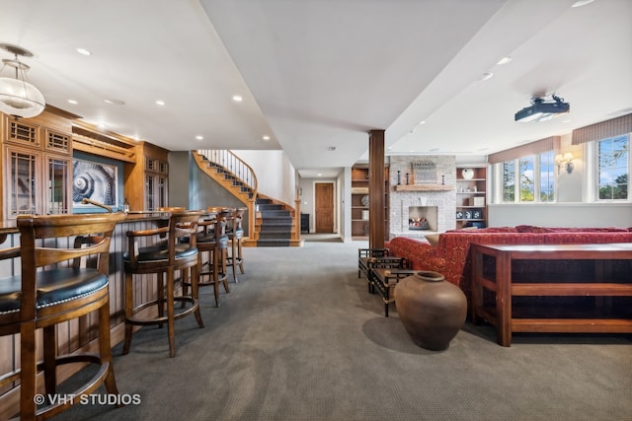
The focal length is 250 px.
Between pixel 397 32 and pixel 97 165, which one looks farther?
pixel 97 165

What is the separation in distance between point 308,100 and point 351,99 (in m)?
0.48

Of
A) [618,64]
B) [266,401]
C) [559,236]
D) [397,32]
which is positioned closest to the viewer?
[266,401]

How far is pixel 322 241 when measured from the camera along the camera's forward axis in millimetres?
8055

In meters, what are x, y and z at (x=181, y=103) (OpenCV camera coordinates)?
(-2.02, -1.61, 3.71)

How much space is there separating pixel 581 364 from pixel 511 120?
4.54m

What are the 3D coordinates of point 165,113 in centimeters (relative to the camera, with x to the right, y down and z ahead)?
(-253, -162, 417)

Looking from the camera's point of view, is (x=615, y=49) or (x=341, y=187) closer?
(x=615, y=49)

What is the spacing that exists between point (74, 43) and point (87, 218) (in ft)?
7.98

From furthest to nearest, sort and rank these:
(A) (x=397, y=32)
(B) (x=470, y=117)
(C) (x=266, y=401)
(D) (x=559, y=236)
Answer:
(B) (x=470, y=117)
(D) (x=559, y=236)
(A) (x=397, y=32)
(C) (x=266, y=401)

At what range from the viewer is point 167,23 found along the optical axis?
2.07 m

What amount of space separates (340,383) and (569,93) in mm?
4860

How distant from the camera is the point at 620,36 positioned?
234 centimetres

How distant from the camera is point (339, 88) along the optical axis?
255 cm

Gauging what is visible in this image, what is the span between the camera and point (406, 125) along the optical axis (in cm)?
429

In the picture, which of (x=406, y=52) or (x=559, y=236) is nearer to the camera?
(x=406, y=52)

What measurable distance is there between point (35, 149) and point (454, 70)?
577 centimetres

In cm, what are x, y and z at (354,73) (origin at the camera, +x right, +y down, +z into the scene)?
(35, -125, 227)

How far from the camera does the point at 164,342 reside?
1.99 metres

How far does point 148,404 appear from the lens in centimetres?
136

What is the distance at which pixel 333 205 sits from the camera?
35.6 ft

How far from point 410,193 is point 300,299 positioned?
5.97 metres

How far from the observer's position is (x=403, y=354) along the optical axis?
5.95 feet
